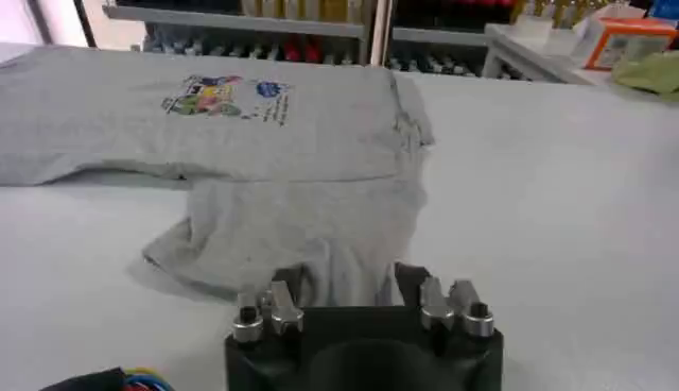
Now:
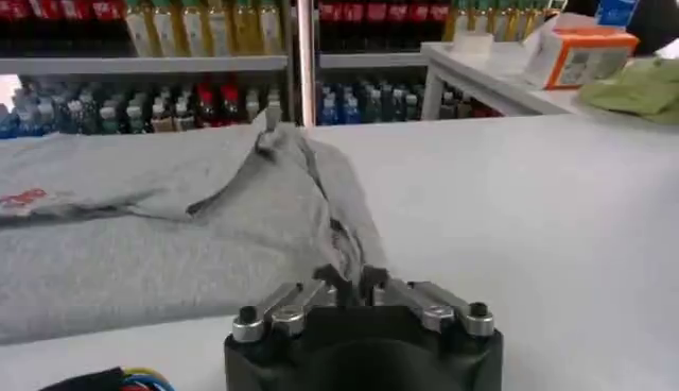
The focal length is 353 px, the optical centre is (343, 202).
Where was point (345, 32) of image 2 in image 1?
[419, 9]
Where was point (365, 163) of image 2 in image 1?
[426, 90]
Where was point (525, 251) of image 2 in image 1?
[518, 141]
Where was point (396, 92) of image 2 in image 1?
[457, 69]
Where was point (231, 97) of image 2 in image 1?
[312, 58]
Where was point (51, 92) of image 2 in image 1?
[170, 40]
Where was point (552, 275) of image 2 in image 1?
[529, 152]
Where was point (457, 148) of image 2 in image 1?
[491, 91]
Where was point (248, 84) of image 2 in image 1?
[327, 50]
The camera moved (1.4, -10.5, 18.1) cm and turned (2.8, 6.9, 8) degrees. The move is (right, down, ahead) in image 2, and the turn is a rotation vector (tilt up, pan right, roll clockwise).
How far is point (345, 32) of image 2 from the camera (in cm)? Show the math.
In image 1: (419, 9)
Lens distortion: small
Without the rotation = (419, 9) rotated by (-2.8, -6.9, -8) degrees = (349, 28)
Shift in x = 349 - 345 = 4 px, too small to triangulate
Depth ~ 111.1 cm
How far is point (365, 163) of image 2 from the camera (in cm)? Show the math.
In image 1: (426, 90)
Lens distortion: small
Without the rotation = (426, 90) rotated by (-2.8, -6.9, -8) degrees = (367, 103)
Shift in y = 103 - 163 = -60 px
Pixels from centre = 103 - 202 = -99 px
Depth = (focal length * move down - pixels from centre * move ahead) / shift = (353 * (-10.5) - (-99) * 18.1) / (-60) = (-3706.5 - (-1791.9)) / (-60) = -1914.6 / (-60) = 31.9 cm
